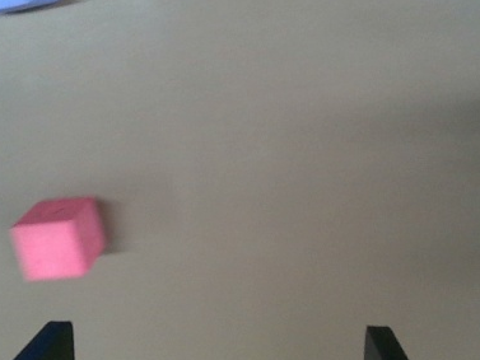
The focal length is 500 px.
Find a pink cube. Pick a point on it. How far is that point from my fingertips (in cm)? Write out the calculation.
Where the fingertips would meet: at (220, 353), depth ≈ 16.4 cm
Pink cube: at (60, 238), depth ≈ 46.6 cm
Ahead = object depth - fingertip depth = 46.6 - 16.4 = 30.2 cm
Right of the fingertips ≈ -17.0 cm
Down from the fingertips ≈ 0.6 cm
Total distance = √(ahead² + right² + down²) = √(30.2² + (-17.0)² + 0.6²) = 34.7 cm
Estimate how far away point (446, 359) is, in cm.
57.0
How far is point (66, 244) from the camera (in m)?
0.468
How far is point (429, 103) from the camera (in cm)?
47.0
